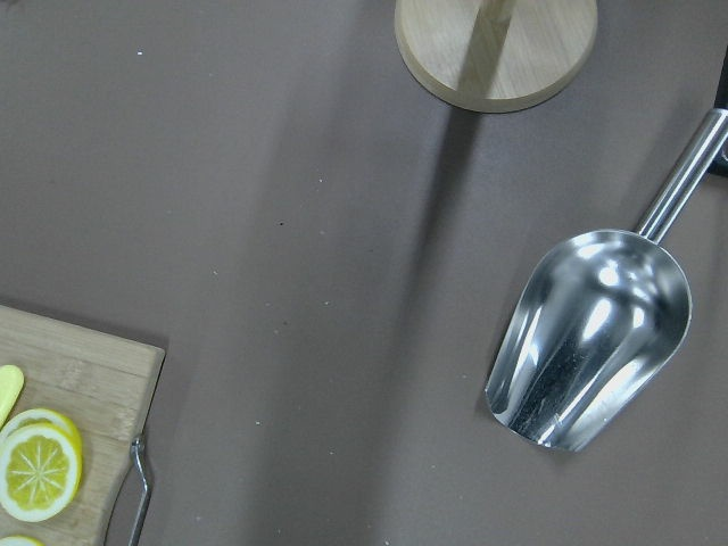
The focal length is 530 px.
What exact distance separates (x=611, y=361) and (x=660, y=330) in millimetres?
35

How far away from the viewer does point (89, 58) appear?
0.42 meters

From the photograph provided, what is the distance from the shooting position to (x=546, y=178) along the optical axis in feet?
1.25

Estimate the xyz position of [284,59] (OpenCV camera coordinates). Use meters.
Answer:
(-0.063, -0.165, 0.410)

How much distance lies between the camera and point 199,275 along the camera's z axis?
0.39m

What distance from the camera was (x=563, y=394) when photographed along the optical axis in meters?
0.34

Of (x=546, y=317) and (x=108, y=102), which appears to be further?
(x=108, y=102)

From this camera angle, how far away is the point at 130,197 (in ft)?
1.31

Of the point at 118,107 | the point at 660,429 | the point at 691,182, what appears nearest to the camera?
the point at 691,182

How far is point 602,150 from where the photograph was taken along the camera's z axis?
1.255ft

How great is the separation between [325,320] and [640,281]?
0.21 m

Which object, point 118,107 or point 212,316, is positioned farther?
point 118,107

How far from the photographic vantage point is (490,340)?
367 mm

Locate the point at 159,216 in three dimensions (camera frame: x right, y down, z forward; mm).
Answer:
(-155, -41, 397)

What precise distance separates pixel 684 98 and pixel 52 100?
484mm

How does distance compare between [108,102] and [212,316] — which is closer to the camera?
[212,316]

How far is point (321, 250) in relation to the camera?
0.39 meters

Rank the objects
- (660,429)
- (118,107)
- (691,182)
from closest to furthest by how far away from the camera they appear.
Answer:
1. (691,182)
2. (660,429)
3. (118,107)

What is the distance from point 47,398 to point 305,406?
0.18m

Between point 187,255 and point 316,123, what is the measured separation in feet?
0.46

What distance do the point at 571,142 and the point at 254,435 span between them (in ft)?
1.02

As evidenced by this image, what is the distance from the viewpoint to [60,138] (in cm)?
41.2

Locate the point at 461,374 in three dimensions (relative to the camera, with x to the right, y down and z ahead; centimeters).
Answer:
(6.6, 7.2, 36.5)
